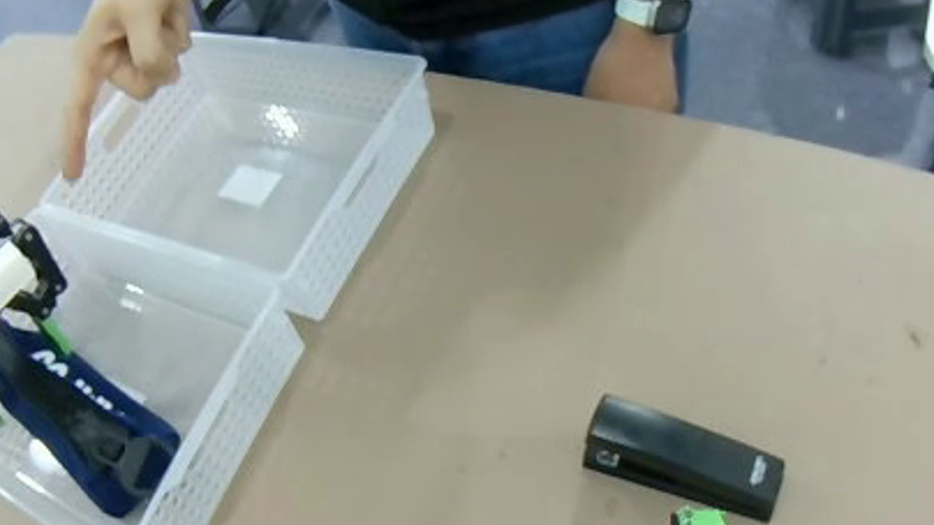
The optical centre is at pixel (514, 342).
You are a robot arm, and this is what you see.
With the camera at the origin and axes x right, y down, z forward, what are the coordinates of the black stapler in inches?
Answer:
(2.7, 2.2, 18.0)
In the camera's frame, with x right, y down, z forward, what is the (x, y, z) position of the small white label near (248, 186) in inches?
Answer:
(-8.9, -5.2, 26.8)
